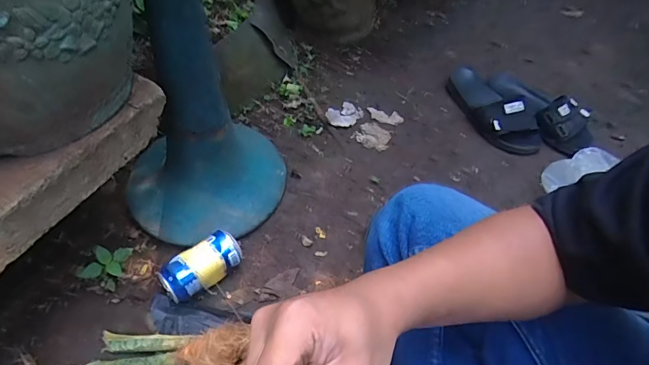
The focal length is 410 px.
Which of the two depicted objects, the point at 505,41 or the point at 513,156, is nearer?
the point at 513,156

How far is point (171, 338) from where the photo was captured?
0.556 meters

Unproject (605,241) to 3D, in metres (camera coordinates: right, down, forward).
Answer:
(0.209, 0.044, 0.303)

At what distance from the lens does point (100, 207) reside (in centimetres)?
69.0

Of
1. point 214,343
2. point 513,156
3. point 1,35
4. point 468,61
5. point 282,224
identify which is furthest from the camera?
point 468,61

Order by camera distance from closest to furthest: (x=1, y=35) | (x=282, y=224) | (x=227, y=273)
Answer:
1. (x=1, y=35)
2. (x=227, y=273)
3. (x=282, y=224)

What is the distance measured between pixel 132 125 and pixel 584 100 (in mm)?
1030

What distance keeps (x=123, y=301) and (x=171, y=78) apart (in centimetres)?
33.6

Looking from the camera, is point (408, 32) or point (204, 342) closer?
point (204, 342)

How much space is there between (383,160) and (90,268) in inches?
21.56

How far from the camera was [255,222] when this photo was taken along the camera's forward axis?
2.244 feet

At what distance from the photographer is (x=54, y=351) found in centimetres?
56.2

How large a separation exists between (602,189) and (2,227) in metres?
0.517

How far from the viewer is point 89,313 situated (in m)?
0.599

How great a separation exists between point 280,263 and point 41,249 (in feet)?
1.251

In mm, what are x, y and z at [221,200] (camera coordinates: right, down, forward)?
(-170, 29, 671)

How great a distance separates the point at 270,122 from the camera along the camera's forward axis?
2.820 feet

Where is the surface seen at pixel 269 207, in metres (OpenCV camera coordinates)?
(-0.094, 0.043, 0.700)

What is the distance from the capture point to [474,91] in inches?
39.37

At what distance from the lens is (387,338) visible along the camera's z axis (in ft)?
0.834

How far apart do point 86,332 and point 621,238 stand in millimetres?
647

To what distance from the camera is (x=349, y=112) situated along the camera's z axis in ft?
2.908

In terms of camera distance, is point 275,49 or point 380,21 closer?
point 275,49
